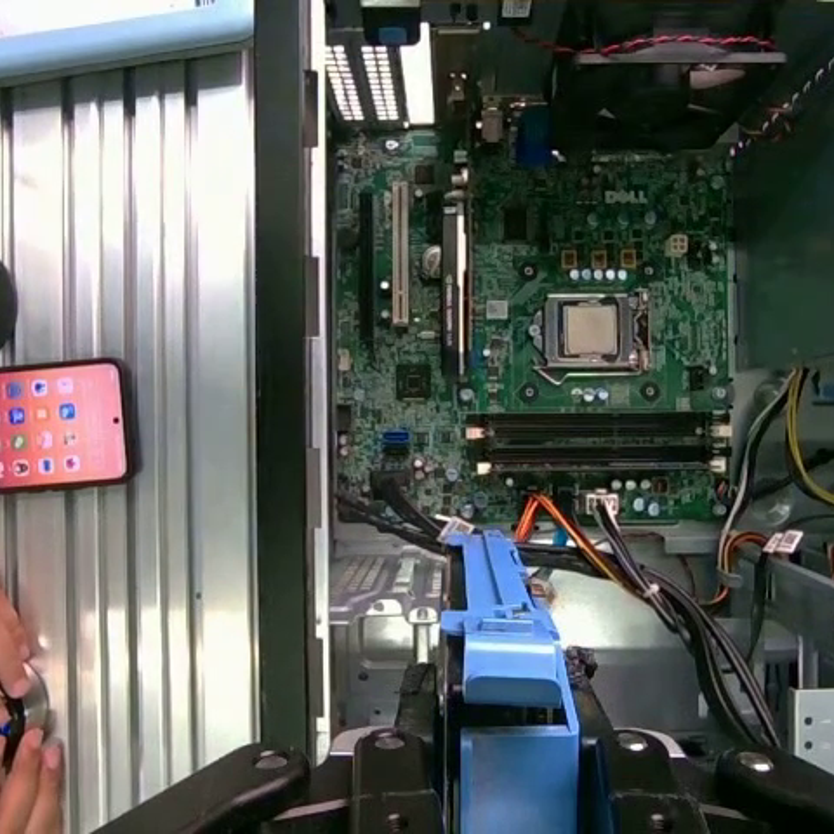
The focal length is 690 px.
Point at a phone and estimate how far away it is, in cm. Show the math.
Pixel: (35, 426)
Edge pixels: (8, 369), (19, 490)
Span in the image = √((19 - 8)² + (490 - 369)²) = 121 px
True span ≈ 7.6 cm
Depth = focal length · true span / span in the image = 690 · 7.6 / 121 = 43.3 cm
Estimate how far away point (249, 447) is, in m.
0.439
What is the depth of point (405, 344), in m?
0.422
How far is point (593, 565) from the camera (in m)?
0.374
